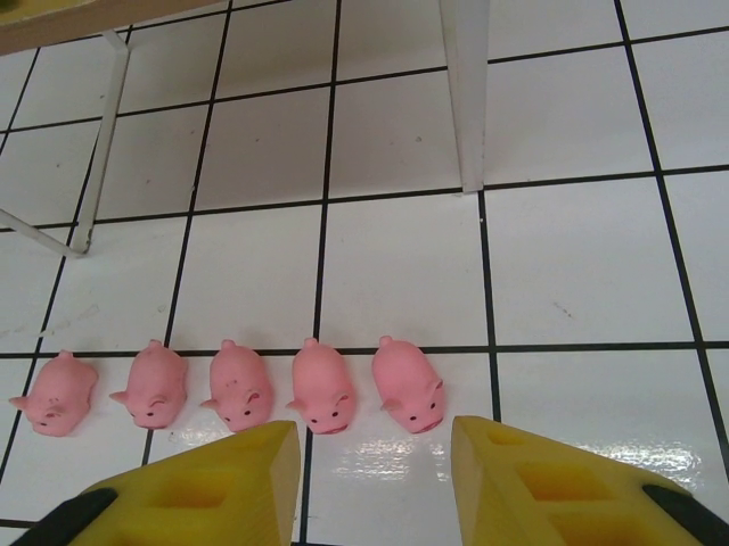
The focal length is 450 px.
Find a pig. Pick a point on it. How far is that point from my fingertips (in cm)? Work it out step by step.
Where the fingertips would meet: at (374, 443), depth ≈ 9.3 cm
Pig: at (57, 404), depth ≈ 26.1 cm
Forward = object depth - fingertip depth = 26.1 - 9.3 = 16.8 cm
Right of the fingertips ≈ -18.2 cm
Down from the fingertips ≈ 4.0 cm
Distance = sqrt(forward^2 + right^2 + down^2) = sqrt(16.8^2 + (-18.2)^2 + 4.0^2) = 25.1 cm
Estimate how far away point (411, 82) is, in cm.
31.8
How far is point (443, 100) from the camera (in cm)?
30.7
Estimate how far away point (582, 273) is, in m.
0.246
